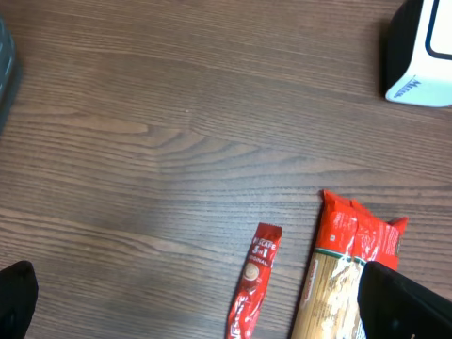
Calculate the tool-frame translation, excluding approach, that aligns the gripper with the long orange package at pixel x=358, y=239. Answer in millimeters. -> Right by 168 mm and down by 127 mm
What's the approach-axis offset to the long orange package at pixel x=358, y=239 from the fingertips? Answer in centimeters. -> 17.7 cm
